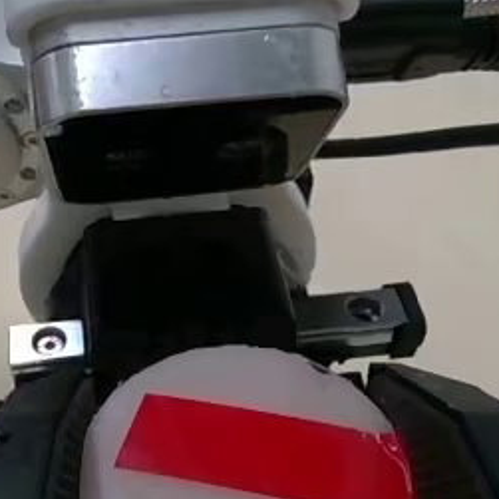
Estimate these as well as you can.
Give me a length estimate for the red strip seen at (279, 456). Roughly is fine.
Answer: close to 3cm
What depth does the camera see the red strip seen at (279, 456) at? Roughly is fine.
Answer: Maybe 8cm.
